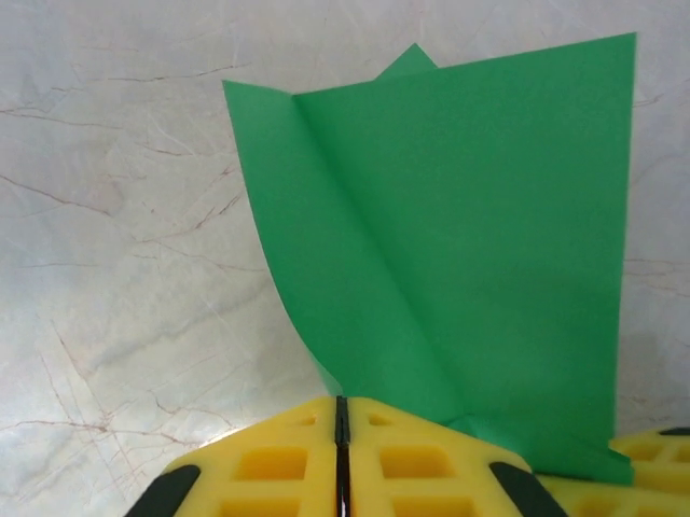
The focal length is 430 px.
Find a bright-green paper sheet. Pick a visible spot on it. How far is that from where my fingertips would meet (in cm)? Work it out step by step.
Where the fingertips would meet: at (342, 419), depth: about 9.3 cm
Bright-green paper sheet: at (439, 207), depth: about 13.1 cm
Ahead = object depth - fingertip depth = 13.1 - 9.3 = 3.8 cm
Right of the fingertips: about 3.0 cm
Down from the fingertips: about -5.1 cm
Distance = sqrt(ahead^2 + right^2 + down^2) = sqrt(3.8^2 + 3.0^2 + (-5.1)^2) = 7.0 cm
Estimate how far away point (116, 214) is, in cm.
13.1
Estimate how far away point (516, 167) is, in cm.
13.0
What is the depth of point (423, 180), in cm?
13.1
